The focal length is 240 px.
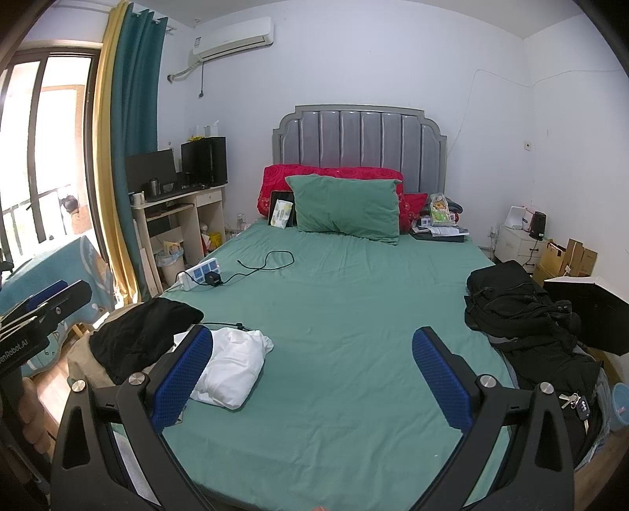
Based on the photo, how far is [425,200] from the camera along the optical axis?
1.394 meters

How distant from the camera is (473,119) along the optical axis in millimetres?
1477

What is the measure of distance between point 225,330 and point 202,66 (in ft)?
8.409

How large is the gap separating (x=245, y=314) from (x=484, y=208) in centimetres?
217.5

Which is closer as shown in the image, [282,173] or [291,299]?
[291,299]

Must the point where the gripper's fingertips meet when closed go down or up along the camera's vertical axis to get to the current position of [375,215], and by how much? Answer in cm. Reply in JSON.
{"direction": "up", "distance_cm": 28.6}

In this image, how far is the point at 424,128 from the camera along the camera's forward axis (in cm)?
157.5

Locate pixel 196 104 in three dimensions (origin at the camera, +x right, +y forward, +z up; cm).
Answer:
(-116.2, 182.8, 155.3)

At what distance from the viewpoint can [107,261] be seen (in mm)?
1283

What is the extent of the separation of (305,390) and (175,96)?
2.650 m

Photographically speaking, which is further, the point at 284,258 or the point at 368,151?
the point at 368,151

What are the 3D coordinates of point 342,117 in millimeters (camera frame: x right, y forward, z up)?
(232, 1686, 1146)

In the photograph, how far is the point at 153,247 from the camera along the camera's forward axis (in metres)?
1.639

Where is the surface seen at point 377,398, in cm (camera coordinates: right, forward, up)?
(13.6, 44.1, -29.3)

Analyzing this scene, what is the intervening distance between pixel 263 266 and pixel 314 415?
0.710m

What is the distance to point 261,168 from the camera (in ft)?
6.599

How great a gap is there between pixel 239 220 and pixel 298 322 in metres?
1.781

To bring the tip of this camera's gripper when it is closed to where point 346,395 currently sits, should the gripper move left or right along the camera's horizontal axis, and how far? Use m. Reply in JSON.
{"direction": "right", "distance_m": 0.070}

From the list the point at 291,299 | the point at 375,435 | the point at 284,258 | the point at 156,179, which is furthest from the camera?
the point at 156,179

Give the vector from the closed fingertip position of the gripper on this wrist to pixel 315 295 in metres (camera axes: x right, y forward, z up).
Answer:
(0.007, 0.692, -0.083)

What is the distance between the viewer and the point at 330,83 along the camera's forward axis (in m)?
1.608

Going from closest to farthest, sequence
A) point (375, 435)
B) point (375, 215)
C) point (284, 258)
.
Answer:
point (375, 435) → point (284, 258) → point (375, 215)

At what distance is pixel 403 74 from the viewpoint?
4.766 ft

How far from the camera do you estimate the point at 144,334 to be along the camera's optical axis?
48.1 centimetres

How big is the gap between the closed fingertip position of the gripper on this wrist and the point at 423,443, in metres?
0.418

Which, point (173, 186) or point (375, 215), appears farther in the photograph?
point (173, 186)

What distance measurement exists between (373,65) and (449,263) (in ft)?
5.555
